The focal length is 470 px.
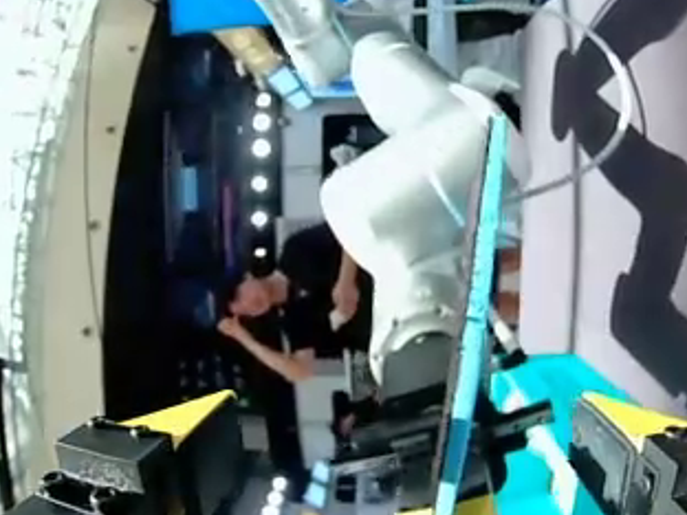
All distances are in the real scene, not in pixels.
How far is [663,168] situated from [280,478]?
6656 millimetres

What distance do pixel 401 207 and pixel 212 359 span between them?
6.291 m

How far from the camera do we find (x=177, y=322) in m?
6.127

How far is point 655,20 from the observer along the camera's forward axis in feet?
1.318

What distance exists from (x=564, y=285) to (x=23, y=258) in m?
6.117

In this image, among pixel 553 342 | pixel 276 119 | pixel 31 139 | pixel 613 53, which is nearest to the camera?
pixel 613 53

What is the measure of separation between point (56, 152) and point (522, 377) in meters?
5.911

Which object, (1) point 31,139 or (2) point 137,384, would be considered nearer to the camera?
(1) point 31,139

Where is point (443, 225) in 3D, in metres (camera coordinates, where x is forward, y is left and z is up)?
(0.378, -0.082, 0.026)

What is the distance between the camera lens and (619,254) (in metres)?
0.550

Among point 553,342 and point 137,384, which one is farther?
point 137,384

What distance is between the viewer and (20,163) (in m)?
4.560

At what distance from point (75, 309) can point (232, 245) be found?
231.3cm

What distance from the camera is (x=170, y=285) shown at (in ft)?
20.044

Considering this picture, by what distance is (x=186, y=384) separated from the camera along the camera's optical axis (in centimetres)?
615.7

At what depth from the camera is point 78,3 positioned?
14.348ft

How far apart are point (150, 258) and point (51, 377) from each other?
2.171 m

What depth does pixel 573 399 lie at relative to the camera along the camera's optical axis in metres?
0.545

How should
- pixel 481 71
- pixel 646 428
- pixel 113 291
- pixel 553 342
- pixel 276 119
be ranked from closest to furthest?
pixel 646 428 → pixel 553 342 → pixel 481 71 → pixel 113 291 → pixel 276 119

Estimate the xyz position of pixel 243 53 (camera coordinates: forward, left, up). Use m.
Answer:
(5.862, 1.441, 2.737)

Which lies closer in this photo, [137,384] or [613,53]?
[613,53]

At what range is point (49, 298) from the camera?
16.798 ft

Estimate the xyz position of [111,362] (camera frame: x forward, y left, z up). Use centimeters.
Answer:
(558.9, 312.9, -141.6)
